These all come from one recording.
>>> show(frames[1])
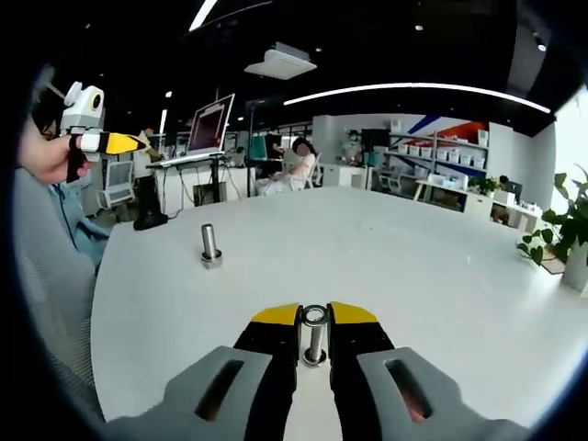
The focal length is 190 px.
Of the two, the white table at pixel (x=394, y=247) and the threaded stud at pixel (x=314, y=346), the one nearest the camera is the threaded stud.
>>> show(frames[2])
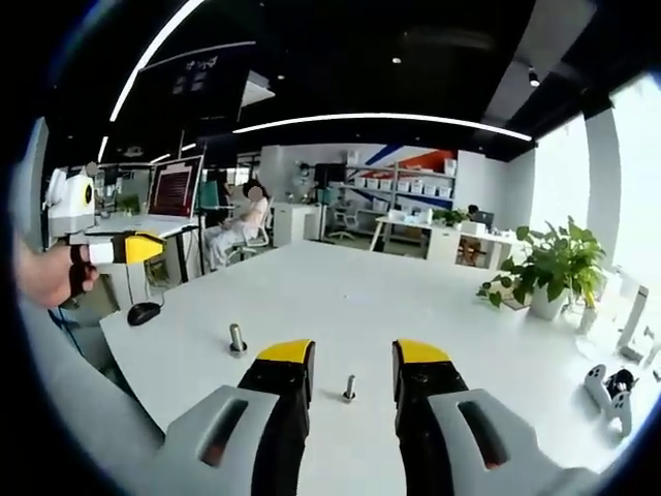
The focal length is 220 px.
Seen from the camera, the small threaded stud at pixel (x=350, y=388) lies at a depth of 262mm.
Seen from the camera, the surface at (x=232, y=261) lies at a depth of 2178mm.
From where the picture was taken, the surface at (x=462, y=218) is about 2849mm away.
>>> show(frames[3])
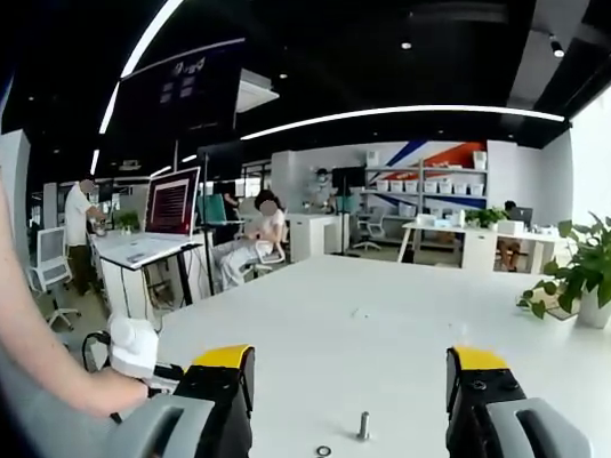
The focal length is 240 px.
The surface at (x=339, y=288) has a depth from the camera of 801mm.
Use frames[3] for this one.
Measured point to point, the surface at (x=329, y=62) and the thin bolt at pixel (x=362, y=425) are 3414mm apart.
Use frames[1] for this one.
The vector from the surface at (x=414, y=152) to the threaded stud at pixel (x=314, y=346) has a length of 5170mm.
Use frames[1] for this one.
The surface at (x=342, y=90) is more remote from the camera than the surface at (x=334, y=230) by 3204mm.
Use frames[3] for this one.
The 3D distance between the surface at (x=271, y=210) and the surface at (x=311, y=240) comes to 1518mm.
